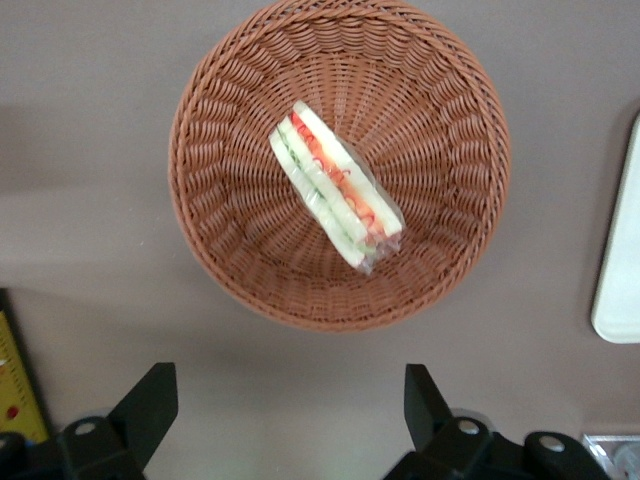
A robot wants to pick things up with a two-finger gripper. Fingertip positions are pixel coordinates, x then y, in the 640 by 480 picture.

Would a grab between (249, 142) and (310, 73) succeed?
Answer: No

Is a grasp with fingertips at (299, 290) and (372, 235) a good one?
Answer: No

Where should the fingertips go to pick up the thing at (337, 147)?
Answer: [[311, 235], [391, 178]]

